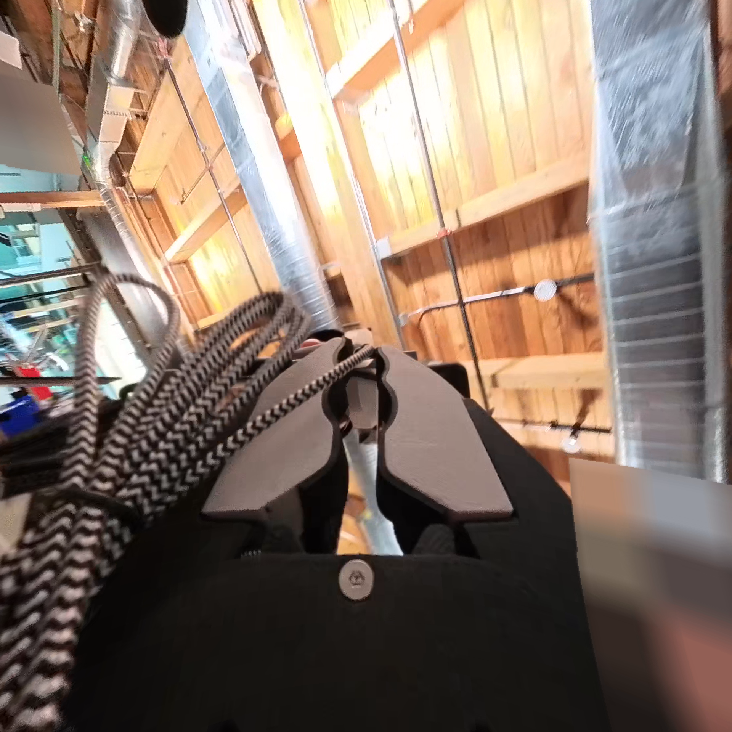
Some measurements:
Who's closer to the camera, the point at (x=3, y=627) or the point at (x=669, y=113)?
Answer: point at (x=3, y=627)
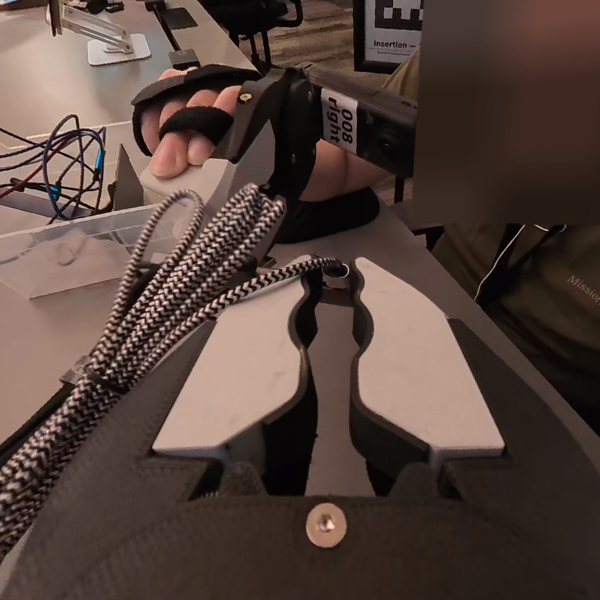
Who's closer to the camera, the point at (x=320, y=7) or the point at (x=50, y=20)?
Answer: point at (x=50, y=20)
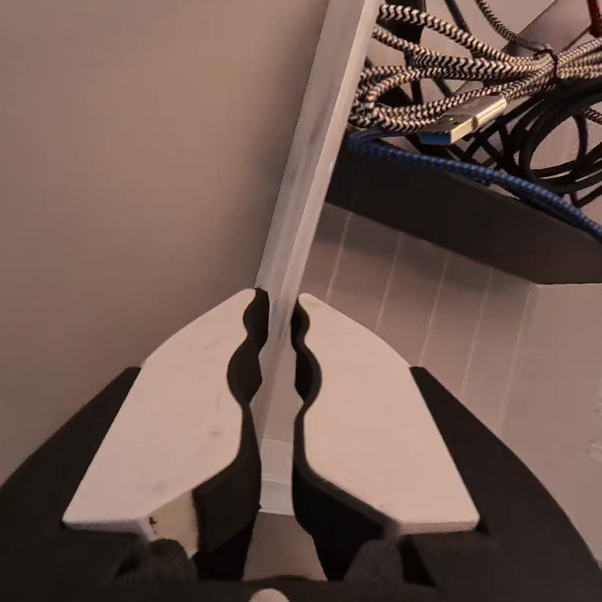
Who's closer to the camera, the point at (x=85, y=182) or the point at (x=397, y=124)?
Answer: point at (x=397, y=124)
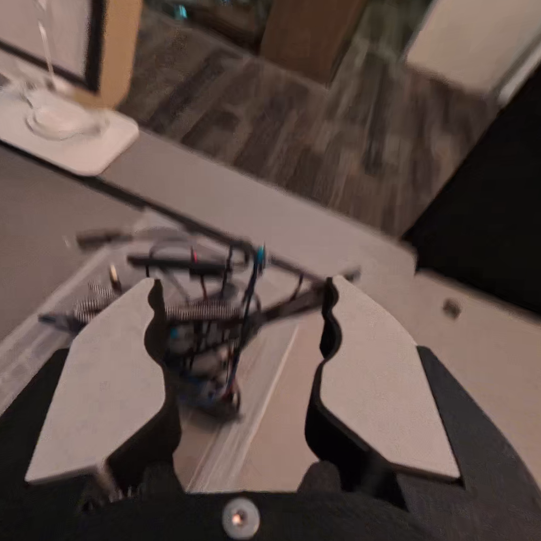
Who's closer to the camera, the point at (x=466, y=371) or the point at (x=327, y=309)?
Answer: point at (x=327, y=309)
